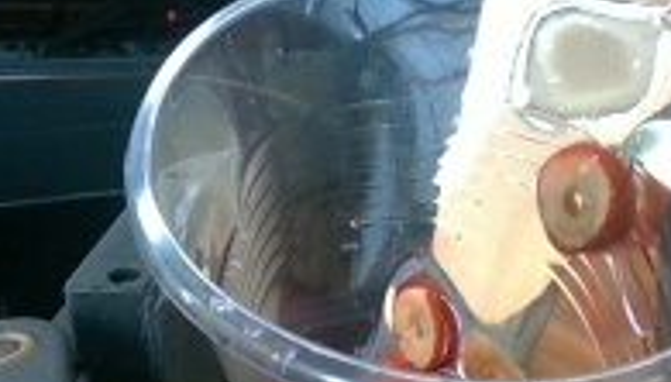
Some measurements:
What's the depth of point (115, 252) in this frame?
Around 8.3 centimetres
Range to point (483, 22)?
Around 11.3 centimetres
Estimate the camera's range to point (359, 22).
Around 11.2 centimetres
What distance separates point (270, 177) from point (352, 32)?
Around 2.5 centimetres
